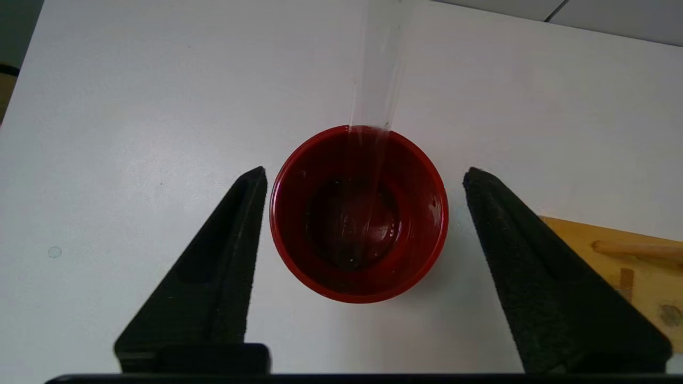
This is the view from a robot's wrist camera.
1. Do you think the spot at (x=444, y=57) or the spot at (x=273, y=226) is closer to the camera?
The spot at (x=273, y=226) is closer.
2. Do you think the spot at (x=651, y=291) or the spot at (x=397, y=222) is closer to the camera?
The spot at (x=651, y=291) is closer.
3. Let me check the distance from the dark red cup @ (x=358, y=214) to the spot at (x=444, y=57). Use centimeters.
Just about 14.4 centimeters.
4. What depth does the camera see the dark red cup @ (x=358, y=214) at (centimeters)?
Depth: 23.8 centimeters.
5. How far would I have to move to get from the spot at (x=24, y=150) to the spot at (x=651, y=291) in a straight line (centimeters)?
About 39.5 centimeters, straight-line.
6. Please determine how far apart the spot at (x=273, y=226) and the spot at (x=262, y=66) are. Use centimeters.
roughly 16.0 centimeters
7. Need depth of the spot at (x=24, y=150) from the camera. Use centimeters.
That's 25.0 centimeters.
